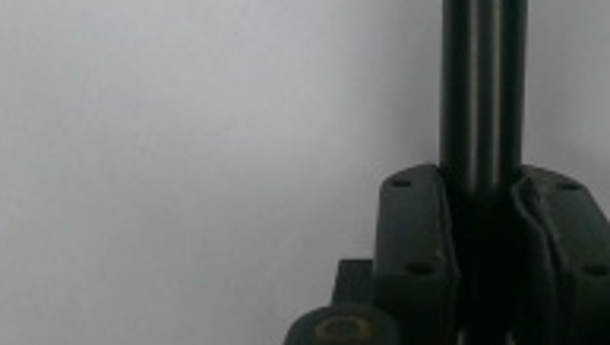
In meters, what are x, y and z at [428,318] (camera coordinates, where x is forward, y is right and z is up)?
(0.070, 0.013, -0.015)

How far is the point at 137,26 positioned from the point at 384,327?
8.1 centimetres

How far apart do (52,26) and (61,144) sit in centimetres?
2.0

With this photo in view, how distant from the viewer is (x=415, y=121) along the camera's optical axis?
0.396 feet

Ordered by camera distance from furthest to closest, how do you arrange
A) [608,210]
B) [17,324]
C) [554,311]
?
[17,324], [608,210], [554,311]

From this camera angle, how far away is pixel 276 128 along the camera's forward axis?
0.125 meters

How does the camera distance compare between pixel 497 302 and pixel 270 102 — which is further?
pixel 270 102

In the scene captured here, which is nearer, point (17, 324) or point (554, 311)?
point (554, 311)

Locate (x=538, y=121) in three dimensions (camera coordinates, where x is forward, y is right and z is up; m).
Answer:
(0.117, 0.041, 0.009)

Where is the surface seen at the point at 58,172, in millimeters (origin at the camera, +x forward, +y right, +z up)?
(132, -43, 0)

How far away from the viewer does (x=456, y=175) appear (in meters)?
0.086

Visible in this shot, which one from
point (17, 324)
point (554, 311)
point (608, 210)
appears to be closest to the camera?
point (554, 311)

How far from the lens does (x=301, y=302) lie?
5.02 inches

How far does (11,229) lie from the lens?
5.31 inches

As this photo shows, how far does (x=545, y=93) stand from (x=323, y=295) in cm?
5.4

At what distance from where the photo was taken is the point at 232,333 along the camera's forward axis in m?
0.130

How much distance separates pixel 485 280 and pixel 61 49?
86 millimetres

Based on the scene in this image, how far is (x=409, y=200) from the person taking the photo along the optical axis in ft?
0.281

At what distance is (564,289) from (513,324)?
0.068 feet

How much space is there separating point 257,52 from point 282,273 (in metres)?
0.040

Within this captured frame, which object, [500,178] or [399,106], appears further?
[399,106]

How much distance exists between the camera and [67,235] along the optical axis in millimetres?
133

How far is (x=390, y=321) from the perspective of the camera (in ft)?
0.226
